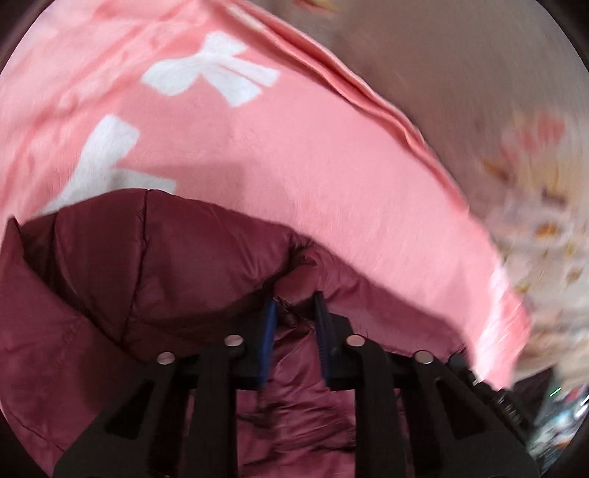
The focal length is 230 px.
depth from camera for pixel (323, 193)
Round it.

16 cm

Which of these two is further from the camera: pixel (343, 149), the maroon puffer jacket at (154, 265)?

pixel (343, 149)

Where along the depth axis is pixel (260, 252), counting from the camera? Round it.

12 cm

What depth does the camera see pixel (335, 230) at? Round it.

16 cm

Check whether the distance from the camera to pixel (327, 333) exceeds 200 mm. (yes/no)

no

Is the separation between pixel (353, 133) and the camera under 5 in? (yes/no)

no

